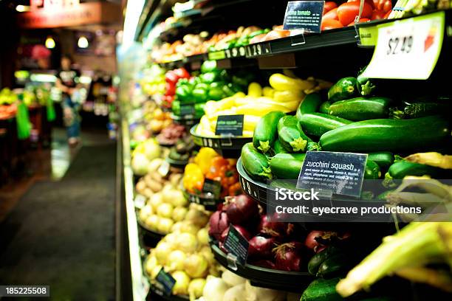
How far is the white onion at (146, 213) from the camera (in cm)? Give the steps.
Edges: (139, 218), (152, 208)
Real span ≈ 12.6 cm
Apparent span = √((152 - 139)² + (218 - 208)²) = 16 px
Focal length ≈ 430 px
Depth = focal length · real span / apparent span = 430 · 12.6 / 16 = 338.6 cm
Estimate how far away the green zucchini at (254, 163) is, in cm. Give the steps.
Edges: (242, 147), (272, 178)
Real span ≈ 13.6 cm
Apparent span = √((272 - 242)² + (178 - 147)²) = 43 px
Depth = focal length · real span / apparent span = 430 · 13.6 / 43 = 136.0 cm
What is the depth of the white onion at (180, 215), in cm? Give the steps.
Edges: (172, 212), (187, 212)
Real span ≈ 10.4 cm
Apparent span = 187 - 172 = 15 px
Depth = focal length · real span / apparent span = 430 · 10.4 / 15 = 298.1 cm
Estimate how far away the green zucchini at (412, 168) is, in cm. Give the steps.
Edges: (387, 171), (444, 170)
Real span ≈ 12.7 cm
Apparent span = √((444 - 387)² + (171 - 170)²) = 57 px
Depth = focal length · real span / apparent span = 430 · 12.7 / 57 = 95.8 cm
